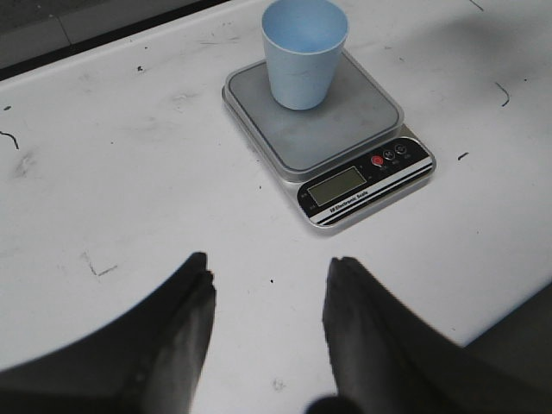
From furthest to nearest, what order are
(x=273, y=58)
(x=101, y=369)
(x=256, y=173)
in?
(x=256, y=173) → (x=273, y=58) → (x=101, y=369)

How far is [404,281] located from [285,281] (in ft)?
0.343

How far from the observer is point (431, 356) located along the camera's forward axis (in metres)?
0.074

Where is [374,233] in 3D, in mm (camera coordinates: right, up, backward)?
(91, -42, -394)

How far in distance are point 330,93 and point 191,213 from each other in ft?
0.606

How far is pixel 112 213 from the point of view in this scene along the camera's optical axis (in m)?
0.400

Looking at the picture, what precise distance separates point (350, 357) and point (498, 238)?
0.348 metres

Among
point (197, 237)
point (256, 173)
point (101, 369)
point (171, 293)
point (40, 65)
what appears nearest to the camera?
point (101, 369)

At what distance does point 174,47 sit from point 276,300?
0.334m

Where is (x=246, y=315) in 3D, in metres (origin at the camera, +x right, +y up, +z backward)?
(-0.025, -0.106, -0.353)

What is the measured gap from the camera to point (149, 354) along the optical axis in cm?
7.2

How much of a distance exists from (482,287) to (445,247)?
0.146 ft

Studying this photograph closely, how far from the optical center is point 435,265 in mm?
379

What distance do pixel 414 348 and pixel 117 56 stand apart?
0.518 metres

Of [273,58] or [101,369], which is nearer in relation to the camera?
[101,369]

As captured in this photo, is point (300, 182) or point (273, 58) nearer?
point (273, 58)

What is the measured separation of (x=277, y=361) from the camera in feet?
1.098

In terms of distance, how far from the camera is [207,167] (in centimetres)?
42.9

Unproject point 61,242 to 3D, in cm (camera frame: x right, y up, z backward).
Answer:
(-19.4, -5.0, -38.4)

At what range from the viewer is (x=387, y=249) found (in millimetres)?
385

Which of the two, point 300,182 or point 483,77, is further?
point 483,77

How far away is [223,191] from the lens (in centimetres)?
41.4

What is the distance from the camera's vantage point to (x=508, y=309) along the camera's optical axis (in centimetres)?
36.0
